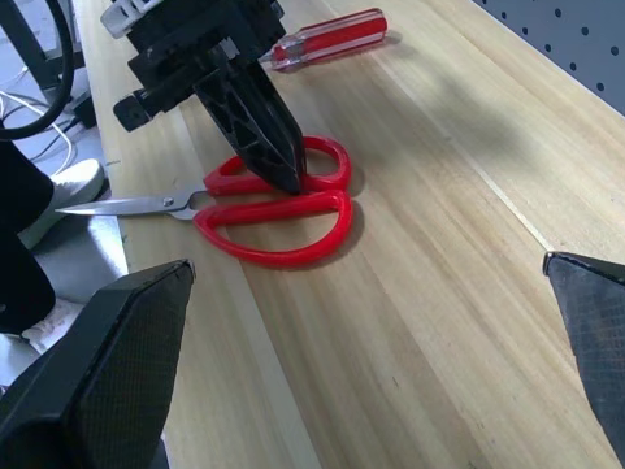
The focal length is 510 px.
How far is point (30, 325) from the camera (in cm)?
92.7
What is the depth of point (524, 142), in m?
0.293
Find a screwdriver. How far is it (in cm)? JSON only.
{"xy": [331, 39], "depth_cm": 34.9}
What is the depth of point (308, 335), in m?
0.227
